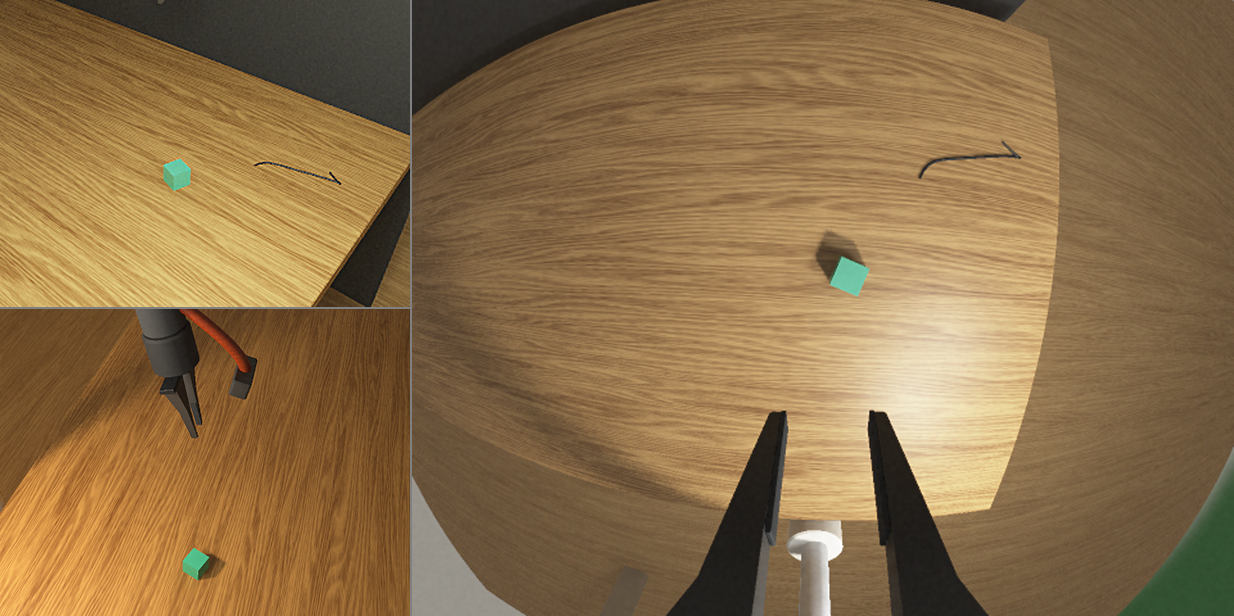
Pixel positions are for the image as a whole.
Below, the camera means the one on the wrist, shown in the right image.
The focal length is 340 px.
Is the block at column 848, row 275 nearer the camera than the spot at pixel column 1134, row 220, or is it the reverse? block at column 848, row 275
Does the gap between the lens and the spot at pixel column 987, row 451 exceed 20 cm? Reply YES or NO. YES
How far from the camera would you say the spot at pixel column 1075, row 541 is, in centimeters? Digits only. 140.9
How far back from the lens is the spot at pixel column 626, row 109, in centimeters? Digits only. 33.5
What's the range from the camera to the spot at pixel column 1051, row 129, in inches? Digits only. 13.6
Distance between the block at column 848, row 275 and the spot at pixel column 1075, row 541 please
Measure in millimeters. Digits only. 2465
